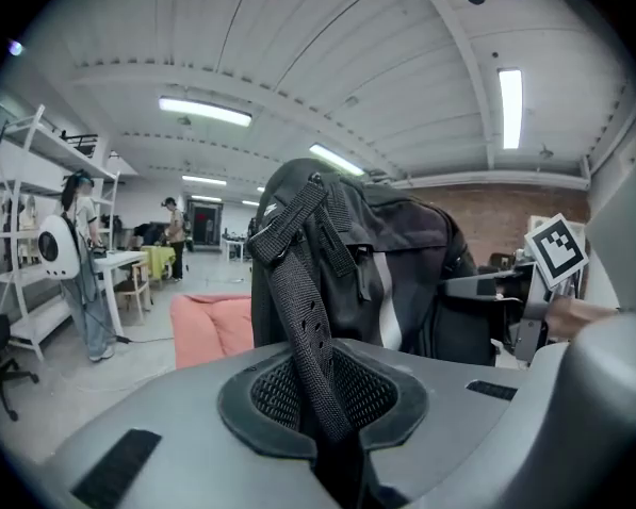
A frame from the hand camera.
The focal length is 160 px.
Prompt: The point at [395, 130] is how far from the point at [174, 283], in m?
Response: about 4.66 m

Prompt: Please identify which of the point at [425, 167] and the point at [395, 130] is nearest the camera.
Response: the point at [395, 130]

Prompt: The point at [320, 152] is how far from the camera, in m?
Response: about 2.42 m

